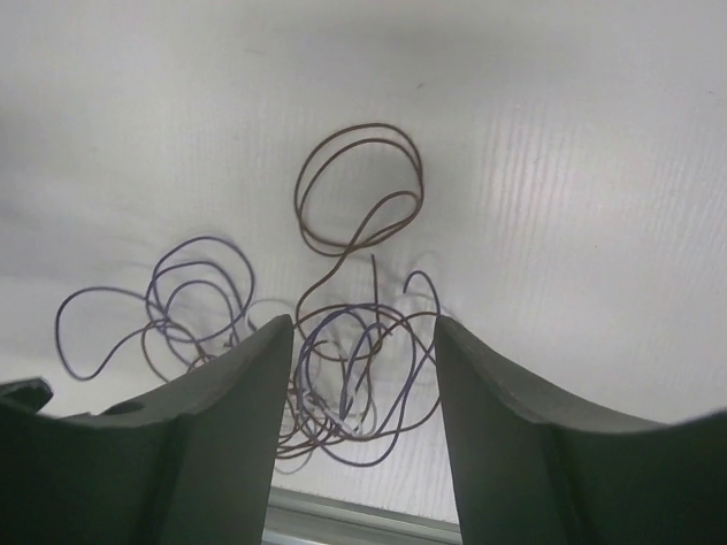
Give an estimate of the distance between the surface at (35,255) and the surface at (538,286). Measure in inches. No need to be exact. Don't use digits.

Twelve inches

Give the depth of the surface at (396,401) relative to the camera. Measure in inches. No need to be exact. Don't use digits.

Eleven inches

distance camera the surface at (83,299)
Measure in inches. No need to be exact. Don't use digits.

Eleven inches

